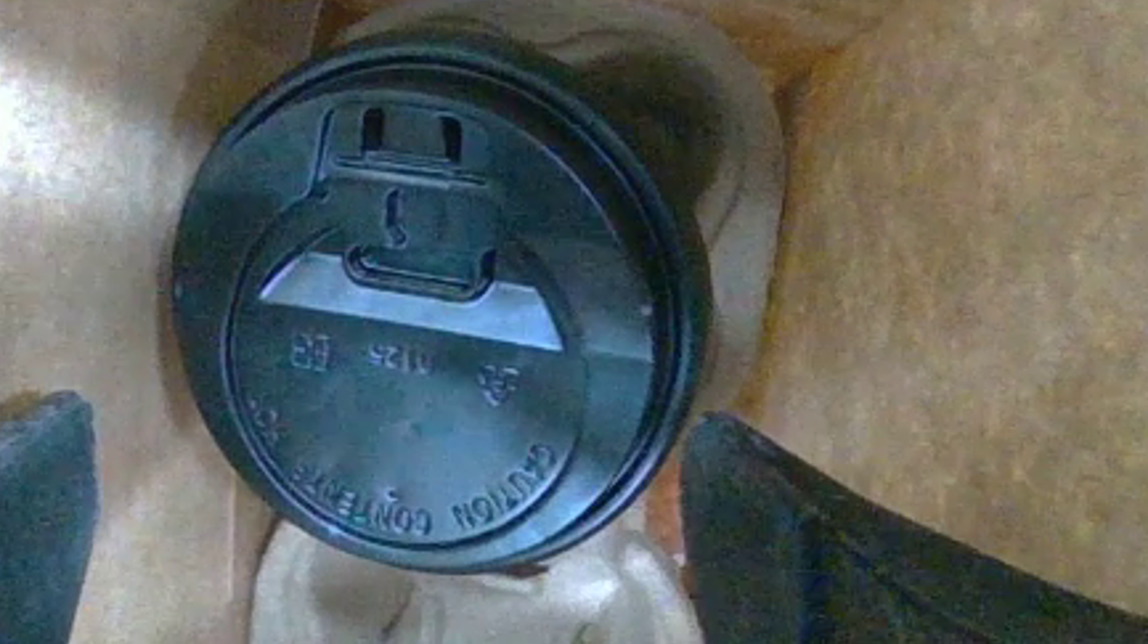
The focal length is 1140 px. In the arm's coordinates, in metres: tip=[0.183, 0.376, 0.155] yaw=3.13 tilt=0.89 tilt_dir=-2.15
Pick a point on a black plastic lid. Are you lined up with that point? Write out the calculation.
Black plastic lid: at (438, 292)
Spot straight below the gripper: (219, 349)
Gap right in the image ≈ 0.027 m
Gap up in the image ≈ 0.011 m
Image right, in the arm's axes = (cos(yaw), sin(yaw)) = (cos(3.13), sin(3.13)) = (-1.000, 0.012)
Image up, in the arm's axes = (-sin(yaw), cos(yaw)) = (-0.012, -1.000)
Move = gap right × image right + gap up × image up = 0.027 × (-1.000, 0.012) + 0.011 × (-0.012, -1.000) = (-0.027, -0.011) m
New position = tip + move = (0.183, 0.376) + (-0.027, -0.011) = (0.156, 0.365) m
Distance to move = √((-0.027)² + (-0.011)²) = 0.029 m
Lined up (within 0.02 m)? 0.029 ≥ 0.02, so no
